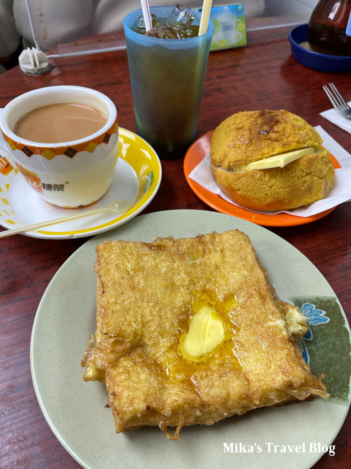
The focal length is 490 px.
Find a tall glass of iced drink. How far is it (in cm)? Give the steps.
Position in the image: (166, 84)
Endpoints: (160, 6), (172, 158)
Apparent size = √((172 - 160)² + (158 - 6)²) = 152 px
Real size ≈ 13.5 cm
Distance from the camera = focal length × real size / apparent size = 490 × 13.5 / 152 = 43.5 cm
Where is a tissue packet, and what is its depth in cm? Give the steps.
Position in the image: (228, 26)
Endpoints: (226, 48), (230, 5)
Apparent size = √((230 - 226)² + (48 - 5)²) = 43 px
Real size ≈ 5.4 cm
Distance from the camera = focal length × real size / apparent size = 490 × 5.4 / 43 = 61.5 cm
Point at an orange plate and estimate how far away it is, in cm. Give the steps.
Position in the image: (234, 209)
Endpoints: (183, 164), (310, 221)
Apparent size = √((310 - 183)² + (221 - 164)²) = 139 px
Real size ≈ 12.0 cm
Distance from the camera = focal length × real size / apparent size = 490 × 12.0 / 139 = 42.3 cm
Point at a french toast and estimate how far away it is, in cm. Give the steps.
Position in the image: (194, 333)
Endpoints: (96, 303), (325, 387)
Apparent size = √((325 - 96)² + (387 - 303)²) = 244 px
Real size ≈ 15.6 cm
Distance from the camera = focal length × real size / apparent size = 490 × 15.6 / 244 = 31.3 cm
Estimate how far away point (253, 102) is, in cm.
55.7
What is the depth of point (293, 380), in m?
0.294
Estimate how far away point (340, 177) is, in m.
0.439
